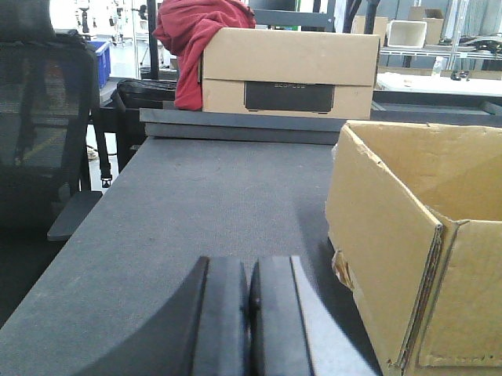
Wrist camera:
The carton near (262, 72) — how long is it (cm)? Just the number.
45.7

Width across the carton near (262, 72), please. Measure in cm. Just the number.
21.7

